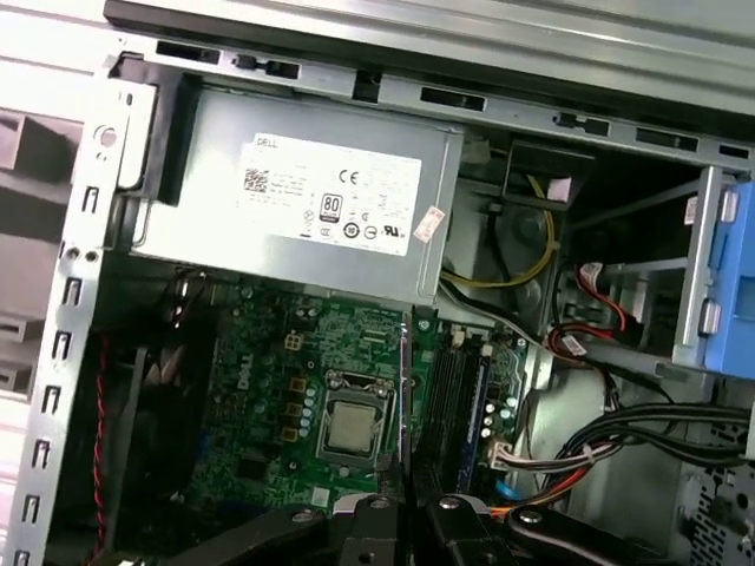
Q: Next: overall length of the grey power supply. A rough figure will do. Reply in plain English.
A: 114 millimeters end to end.
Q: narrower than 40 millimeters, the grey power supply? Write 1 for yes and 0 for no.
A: 0
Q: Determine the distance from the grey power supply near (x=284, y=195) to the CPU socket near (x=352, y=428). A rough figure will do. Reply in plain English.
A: Estimated: 196 millimeters.
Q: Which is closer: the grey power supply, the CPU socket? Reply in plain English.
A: The grey power supply, by the look of it.
